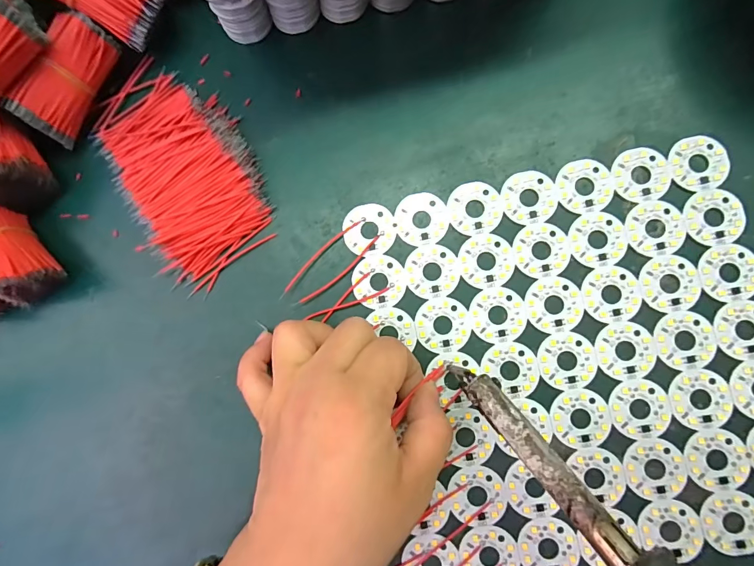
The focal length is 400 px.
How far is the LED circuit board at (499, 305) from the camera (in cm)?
22.0
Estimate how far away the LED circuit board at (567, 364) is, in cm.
21.5
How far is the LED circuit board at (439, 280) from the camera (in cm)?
22.6
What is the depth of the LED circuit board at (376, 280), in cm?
22.9
